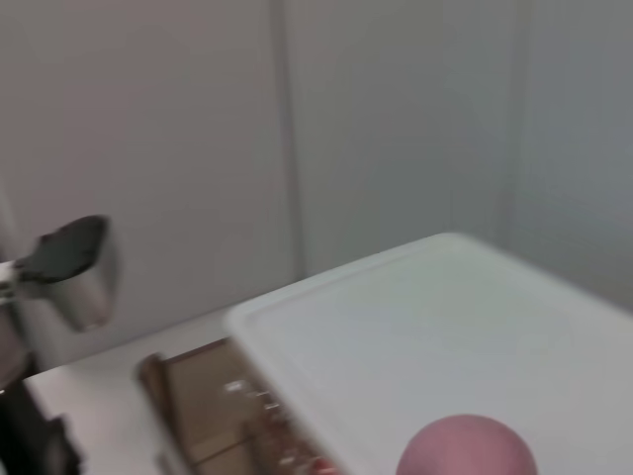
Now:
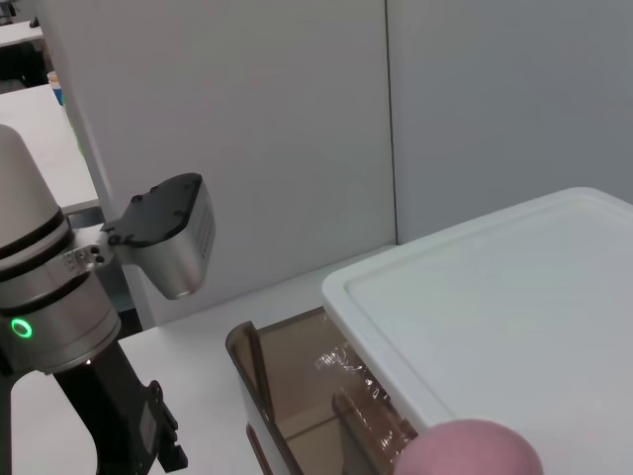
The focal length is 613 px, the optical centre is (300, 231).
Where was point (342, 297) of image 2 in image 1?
[246, 327]
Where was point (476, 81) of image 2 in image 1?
[369, 133]
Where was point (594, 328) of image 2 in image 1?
[460, 349]
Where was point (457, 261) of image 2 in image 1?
[348, 294]
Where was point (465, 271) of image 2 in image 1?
[355, 302]
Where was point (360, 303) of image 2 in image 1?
[262, 332]
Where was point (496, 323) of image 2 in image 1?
[380, 347]
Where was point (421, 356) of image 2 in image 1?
[316, 378]
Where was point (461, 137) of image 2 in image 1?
[358, 181]
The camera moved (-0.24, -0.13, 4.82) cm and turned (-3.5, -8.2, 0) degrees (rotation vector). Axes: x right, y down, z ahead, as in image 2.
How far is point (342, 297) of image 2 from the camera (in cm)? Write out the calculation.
In image 1: (246, 327)
Lens distortion: small
With the camera's turn undone = (246, 327) rotated by (3.5, 8.2, 0) degrees = (334, 289)
Parallax in x = 334 - 342 = -8 px, too small to triangulate
Depth ≈ 42.9 cm
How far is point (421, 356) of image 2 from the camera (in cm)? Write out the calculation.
In image 1: (316, 378)
Lens distortion: small
With the camera's turn undone = (316, 378) rotated by (3.5, 8.2, 0) degrees = (404, 341)
Parallax in x = 404 - 421 = -17 px
Pixels from centre = 404 - 300 = 104 px
Depth = (focal length * move right - pixels from centre * move ahead) / parallax = (613 * (-0.24) - 104 * 4.82) / (-17) = (-147.12 - 501.28) / (-17) = -648.4 / (-17) = 38.1 cm
